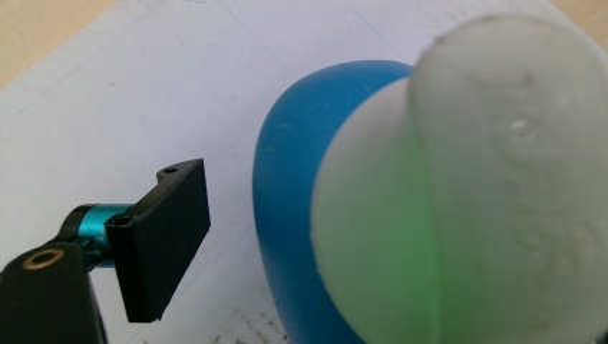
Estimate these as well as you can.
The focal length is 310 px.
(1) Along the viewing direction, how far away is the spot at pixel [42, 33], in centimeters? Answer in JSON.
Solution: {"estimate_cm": 23.6}
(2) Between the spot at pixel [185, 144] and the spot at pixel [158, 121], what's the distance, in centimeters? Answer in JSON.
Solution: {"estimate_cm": 2.7}
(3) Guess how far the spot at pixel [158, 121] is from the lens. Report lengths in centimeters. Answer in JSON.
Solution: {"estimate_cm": 22.7}
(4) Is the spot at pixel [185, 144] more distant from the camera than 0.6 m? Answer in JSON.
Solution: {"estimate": false}
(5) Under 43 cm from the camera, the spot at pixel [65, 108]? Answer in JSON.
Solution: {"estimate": true}
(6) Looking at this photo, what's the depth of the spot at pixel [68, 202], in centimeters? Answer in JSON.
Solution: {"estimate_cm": 21.7}
